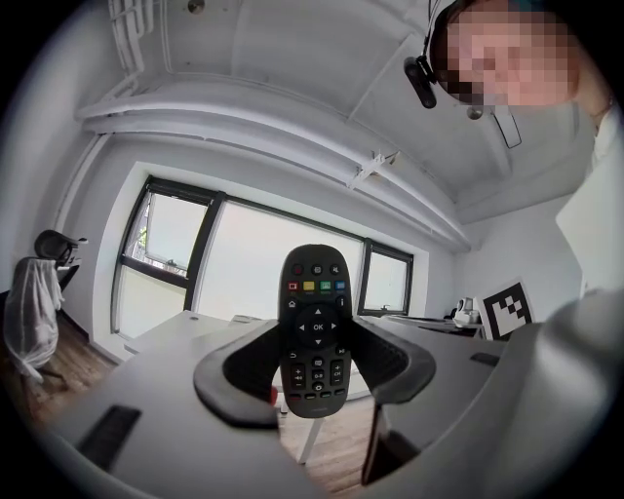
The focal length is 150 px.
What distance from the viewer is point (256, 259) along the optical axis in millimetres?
1345

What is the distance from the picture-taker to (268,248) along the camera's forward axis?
4.592ft

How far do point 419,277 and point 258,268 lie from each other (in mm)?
2058

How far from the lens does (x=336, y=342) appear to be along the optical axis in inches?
3.90

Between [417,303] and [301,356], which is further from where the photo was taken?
[417,303]

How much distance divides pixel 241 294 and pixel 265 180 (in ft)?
3.390

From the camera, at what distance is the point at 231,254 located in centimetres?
126.9

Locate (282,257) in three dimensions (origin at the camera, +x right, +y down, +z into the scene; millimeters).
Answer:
(-307, 91, 1431)

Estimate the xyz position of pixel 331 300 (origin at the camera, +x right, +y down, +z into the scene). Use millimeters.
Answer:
(13, 38, 103)

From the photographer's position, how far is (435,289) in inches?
67.46

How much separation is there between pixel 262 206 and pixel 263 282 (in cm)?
74.0

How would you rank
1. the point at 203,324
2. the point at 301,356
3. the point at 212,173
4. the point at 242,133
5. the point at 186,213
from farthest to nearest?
the point at 186,213, the point at 212,173, the point at 242,133, the point at 203,324, the point at 301,356

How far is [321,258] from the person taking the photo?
0.106 m

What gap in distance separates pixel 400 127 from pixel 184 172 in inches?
98.54

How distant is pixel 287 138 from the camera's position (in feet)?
2.829

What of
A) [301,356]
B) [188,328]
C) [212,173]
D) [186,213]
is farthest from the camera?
[186,213]

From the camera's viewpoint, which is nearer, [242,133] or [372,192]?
[242,133]

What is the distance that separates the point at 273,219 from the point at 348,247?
90.7 centimetres

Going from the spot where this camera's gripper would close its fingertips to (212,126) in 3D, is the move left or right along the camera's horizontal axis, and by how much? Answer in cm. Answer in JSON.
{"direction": "left", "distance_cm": 69.9}

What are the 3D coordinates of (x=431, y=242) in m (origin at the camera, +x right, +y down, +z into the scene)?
(1.733, -0.095, 1.822)

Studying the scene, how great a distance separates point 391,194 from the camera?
116.8cm

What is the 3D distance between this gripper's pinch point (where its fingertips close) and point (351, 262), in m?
1.649

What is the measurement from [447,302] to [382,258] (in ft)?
4.835

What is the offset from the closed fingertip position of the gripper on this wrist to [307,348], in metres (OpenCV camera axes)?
(-0.012, 0.021, -0.013)

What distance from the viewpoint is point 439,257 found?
185.7cm

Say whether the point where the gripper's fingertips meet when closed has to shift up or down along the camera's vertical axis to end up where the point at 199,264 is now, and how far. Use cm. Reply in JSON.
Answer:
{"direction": "down", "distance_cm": 8.4}

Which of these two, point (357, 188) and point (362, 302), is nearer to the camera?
point (357, 188)
